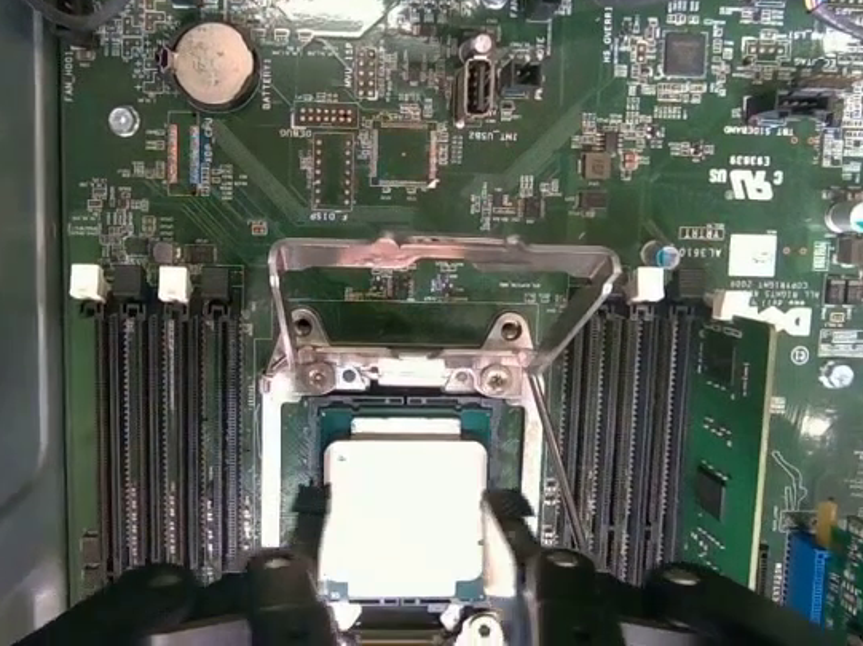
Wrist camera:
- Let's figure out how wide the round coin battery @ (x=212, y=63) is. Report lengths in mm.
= 24
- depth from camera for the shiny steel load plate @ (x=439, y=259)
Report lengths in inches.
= 6.7
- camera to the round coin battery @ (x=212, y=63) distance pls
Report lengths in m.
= 0.157
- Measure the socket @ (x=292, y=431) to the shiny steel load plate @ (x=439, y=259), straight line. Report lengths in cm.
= 6.1
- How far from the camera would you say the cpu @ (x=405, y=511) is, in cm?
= 16.6
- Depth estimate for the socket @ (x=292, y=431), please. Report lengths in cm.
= 17.0
